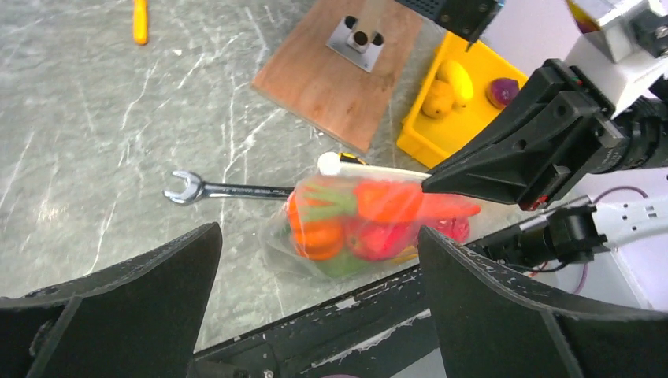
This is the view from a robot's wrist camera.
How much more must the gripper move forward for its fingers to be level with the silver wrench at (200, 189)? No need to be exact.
8 inches
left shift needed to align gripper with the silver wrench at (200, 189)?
yes
